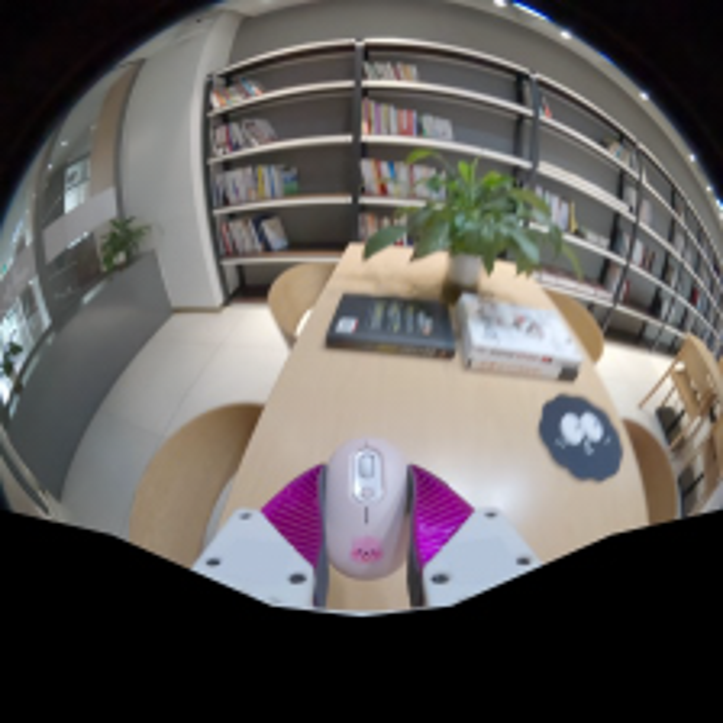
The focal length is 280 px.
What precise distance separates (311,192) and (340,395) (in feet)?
6.359

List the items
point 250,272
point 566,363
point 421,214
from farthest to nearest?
point 250,272
point 421,214
point 566,363

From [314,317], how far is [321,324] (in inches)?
1.28

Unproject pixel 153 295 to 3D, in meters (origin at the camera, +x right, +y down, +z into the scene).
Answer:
(-1.829, -0.572, 1.915)

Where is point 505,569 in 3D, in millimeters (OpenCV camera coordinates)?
(44, 65, 59)

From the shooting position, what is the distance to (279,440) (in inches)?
15.27

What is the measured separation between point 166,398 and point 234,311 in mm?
1016

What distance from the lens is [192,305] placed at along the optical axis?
217.1 cm

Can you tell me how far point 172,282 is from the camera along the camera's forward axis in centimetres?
202.1

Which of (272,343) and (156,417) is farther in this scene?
(272,343)

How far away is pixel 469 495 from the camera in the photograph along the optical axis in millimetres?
322

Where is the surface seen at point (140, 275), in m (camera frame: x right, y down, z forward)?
(-1.840, -0.702, 1.704)

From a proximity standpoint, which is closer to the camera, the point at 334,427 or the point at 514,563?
the point at 514,563

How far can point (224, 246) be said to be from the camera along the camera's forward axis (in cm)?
199.4

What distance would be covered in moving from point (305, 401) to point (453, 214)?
1.542ft

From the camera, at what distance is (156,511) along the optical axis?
1.030 ft

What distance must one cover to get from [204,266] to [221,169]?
2.702ft

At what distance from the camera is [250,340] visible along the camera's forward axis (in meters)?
1.903

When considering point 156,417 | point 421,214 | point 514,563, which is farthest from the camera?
point 156,417

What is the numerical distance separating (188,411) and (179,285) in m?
1.293

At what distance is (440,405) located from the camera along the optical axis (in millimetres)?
442

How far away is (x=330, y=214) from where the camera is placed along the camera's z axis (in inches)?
77.16

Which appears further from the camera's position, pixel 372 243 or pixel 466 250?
pixel 372 243
